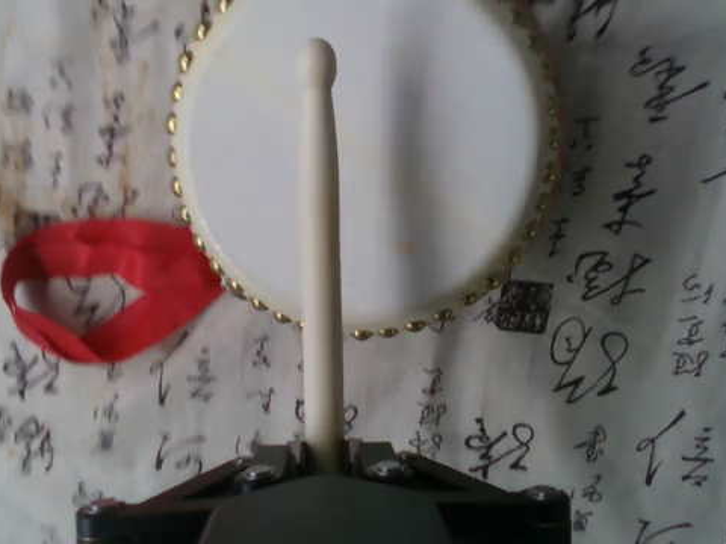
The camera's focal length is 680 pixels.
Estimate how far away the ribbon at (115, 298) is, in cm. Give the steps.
True span ≈ 8.6 cm
Edges: (78, 222), (141, 349)
Span in the image = √((141 - 78)² + (349 - 222)²) = 142 px
Distance from the camera = focal length · true span / span in the image = 680 · 8.6 / 142 = 41.2 cm
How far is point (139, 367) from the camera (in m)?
0.435
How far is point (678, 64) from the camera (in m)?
0.353
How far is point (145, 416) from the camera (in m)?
0.442
